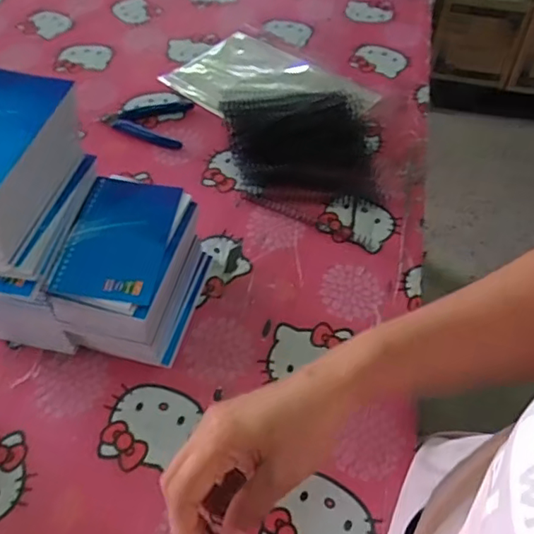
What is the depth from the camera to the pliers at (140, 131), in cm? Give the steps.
Opposite edges: (102, 120), (182, 143)
Actual size across the view ≈ 10.7 cm
Size in pixels = √((182 − 102)² + (143 − 120)²) = 83 px
Focal length ≈ 560 px
Distance = focal length × actual size ÷ size in pixels = 560 × 10.7 ÷ 83 = 72.2 cm
